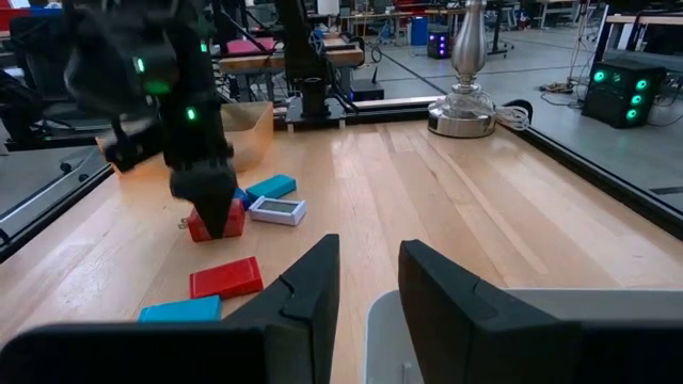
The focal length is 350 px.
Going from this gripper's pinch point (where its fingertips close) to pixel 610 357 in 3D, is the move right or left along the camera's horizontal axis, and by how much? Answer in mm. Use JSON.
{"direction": "right", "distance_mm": 16}

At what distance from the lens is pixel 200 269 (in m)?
0.347

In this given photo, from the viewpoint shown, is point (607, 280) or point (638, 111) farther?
point (638, 111)

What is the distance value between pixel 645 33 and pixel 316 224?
4.091m

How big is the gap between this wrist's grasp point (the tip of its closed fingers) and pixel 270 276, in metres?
0.245

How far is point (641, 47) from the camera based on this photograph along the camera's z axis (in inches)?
122.47

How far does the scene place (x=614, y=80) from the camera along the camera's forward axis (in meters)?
2.966

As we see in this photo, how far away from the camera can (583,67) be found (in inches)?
171.71

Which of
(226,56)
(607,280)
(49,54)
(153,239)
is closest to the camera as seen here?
(607,280)

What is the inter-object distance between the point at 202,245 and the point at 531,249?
346 mm

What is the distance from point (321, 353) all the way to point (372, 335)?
0.122 m

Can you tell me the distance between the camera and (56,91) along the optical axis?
8.193ft

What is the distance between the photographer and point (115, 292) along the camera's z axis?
1.065 ft

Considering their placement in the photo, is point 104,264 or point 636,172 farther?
point 636,172

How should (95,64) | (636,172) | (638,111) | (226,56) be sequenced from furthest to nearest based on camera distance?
1. (638,111)
2. (636,172)
3. (226,56)
4. (95,64)

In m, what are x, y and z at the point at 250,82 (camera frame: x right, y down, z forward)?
(-0.517, -0.615, 1.992)

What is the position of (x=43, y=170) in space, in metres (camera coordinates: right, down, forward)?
(-2.451, -0.157, 2.833)

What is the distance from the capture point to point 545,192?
1.438 ft

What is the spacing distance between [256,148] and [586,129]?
3.315m

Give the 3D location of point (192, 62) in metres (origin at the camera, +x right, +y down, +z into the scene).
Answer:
(-0.129, -0.111, 0.303)

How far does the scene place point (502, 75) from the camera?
5000 millimetres

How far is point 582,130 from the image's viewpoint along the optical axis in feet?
9.611

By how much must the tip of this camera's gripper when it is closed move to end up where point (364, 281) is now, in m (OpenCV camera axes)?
(0.012, 0.066, 0.209)

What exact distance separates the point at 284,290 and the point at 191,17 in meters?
0.300

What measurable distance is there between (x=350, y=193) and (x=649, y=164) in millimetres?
2780

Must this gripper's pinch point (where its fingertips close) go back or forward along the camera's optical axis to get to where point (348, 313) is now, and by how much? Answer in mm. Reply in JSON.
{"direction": "forward", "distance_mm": 177}

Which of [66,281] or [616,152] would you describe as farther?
[616,152]
